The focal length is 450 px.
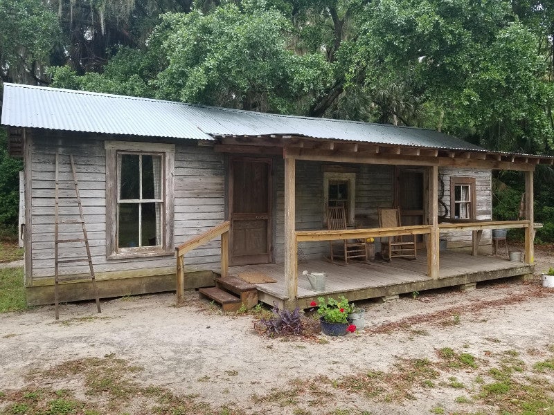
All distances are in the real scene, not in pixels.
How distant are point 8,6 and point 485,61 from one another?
1338 centimetres

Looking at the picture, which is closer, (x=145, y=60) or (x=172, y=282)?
(x=172, y=282)

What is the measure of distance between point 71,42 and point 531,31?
1454 centimetres

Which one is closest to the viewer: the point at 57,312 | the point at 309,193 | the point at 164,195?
the point at 57,312

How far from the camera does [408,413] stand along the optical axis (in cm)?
346

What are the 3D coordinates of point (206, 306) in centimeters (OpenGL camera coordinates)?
(-106, -147, -667)

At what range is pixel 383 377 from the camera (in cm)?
416

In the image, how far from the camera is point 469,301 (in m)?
7.27

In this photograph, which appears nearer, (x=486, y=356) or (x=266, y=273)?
(x=486, y=356)

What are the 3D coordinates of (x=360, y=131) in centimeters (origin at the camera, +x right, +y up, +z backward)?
(184, 167, -984)

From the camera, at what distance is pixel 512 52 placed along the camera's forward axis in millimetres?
9852

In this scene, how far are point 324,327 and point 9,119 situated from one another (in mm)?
4935

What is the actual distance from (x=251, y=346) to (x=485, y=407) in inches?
94.4

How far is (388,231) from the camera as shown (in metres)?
7.15

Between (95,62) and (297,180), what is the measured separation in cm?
1121

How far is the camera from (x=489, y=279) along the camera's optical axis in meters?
8.60

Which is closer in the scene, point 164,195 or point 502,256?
point 164,195

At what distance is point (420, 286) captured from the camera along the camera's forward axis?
7.39m

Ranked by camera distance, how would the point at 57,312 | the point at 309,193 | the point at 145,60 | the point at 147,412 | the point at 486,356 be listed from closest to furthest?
the point at 147,412 < the point at 486,356 < the point at 57,312 < the point at 309,193 < the point at 145,60

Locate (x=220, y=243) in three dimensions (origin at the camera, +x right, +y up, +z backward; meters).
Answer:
(-1.01, -0.65, -7.97)

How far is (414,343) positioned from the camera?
5156 millimetres

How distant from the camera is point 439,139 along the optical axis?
36.7 feet

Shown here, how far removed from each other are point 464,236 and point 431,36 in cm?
509
